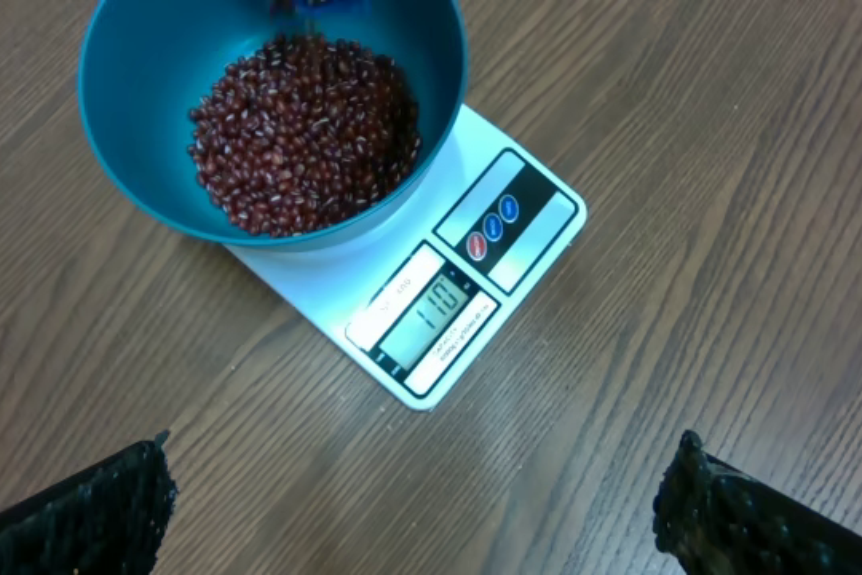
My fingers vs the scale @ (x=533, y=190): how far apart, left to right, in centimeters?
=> 6.2 right
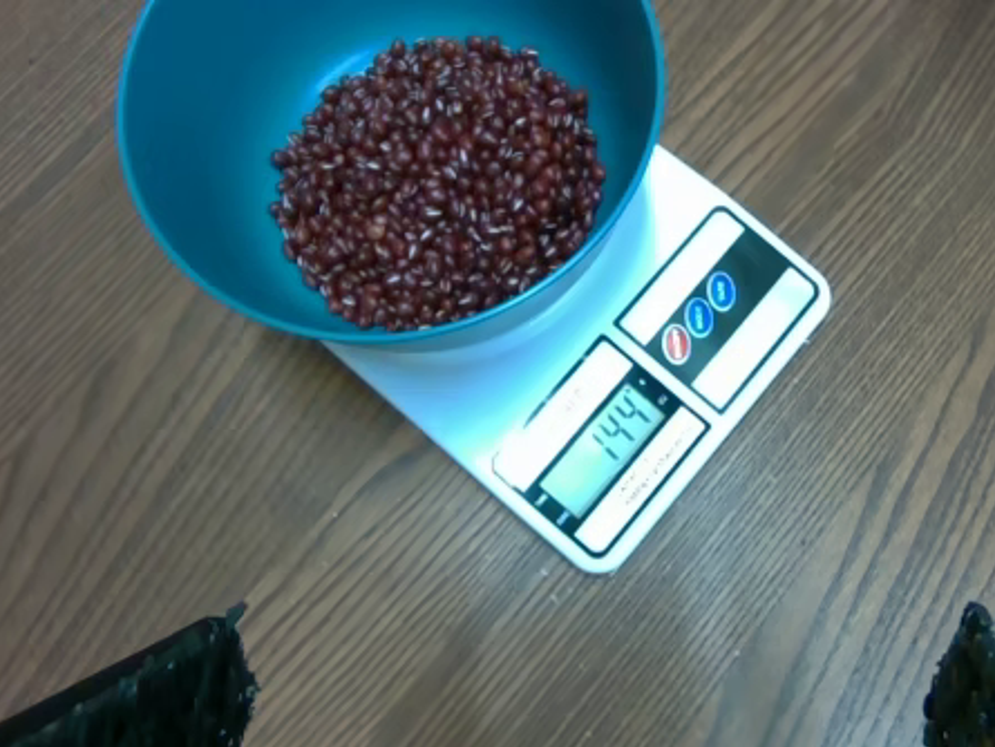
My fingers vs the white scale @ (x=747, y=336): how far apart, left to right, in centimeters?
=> 5.7 right
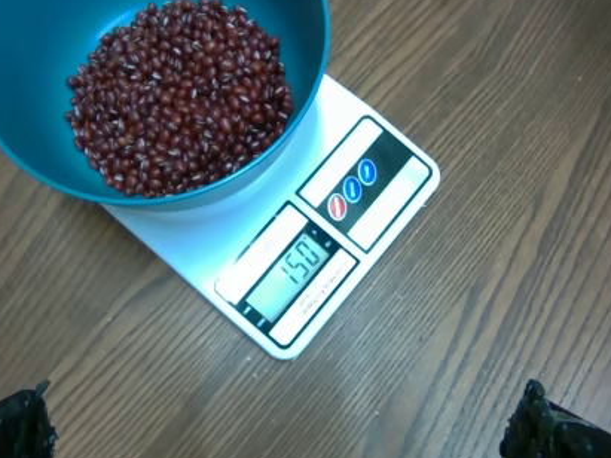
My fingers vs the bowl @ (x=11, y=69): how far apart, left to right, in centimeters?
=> 13.9 left
